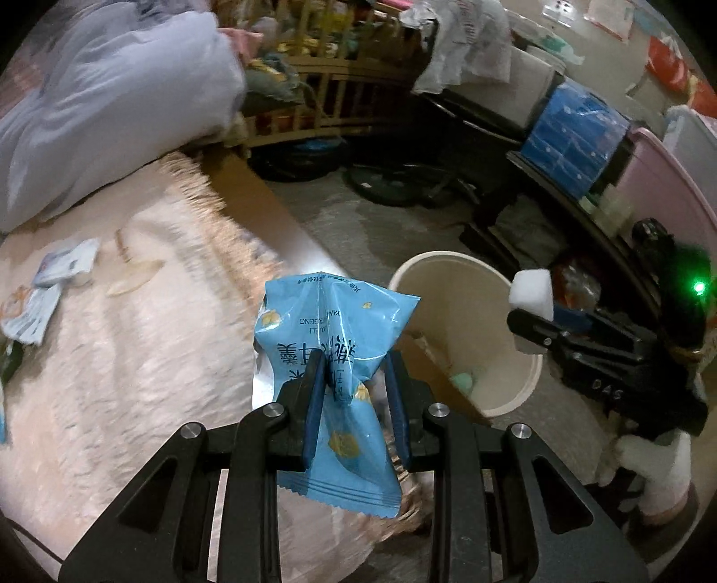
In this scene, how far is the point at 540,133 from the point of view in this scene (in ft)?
2.160

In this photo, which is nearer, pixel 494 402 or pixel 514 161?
pixel 494 402

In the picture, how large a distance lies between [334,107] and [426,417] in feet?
3.819

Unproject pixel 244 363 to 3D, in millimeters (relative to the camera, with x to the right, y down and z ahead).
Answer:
(-74, 48, 171)

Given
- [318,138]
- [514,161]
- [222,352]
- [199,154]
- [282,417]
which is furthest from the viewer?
[318,138]

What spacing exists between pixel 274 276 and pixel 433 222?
1052mm

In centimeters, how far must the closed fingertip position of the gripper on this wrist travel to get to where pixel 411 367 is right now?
9.1

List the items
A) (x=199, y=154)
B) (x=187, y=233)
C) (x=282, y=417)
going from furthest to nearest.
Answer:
(x=199, y=154)
(x=187, y=233)
(x=282, y=417)

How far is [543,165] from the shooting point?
2.282ft

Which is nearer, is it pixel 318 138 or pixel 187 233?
pixel 187 233

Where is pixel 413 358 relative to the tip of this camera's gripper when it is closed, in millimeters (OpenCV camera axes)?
(47, 18, 81)

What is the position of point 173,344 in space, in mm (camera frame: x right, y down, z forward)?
(-134, 38, 170)

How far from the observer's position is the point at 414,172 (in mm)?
1269

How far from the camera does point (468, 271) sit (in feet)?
1.483

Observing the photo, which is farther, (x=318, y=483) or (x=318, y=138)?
(x=318, y=138)

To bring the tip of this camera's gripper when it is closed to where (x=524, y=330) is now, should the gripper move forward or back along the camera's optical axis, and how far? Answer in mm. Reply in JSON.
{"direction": "forward", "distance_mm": 29}

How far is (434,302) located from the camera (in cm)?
51.5

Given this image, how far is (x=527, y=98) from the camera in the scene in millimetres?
724

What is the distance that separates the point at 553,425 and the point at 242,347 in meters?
0.973

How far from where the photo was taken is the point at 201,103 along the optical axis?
0.770 feet

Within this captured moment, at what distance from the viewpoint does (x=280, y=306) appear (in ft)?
0.450

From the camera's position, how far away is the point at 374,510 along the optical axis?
83 mm

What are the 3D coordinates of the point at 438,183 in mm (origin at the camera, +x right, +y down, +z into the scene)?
(402, -521, 1204)

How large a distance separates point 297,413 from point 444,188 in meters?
1.344

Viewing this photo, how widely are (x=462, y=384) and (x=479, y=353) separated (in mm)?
71

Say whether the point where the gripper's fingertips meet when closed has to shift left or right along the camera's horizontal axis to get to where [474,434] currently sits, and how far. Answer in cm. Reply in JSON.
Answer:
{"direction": "right", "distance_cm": 3.4}

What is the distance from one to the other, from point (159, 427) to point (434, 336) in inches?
21.60
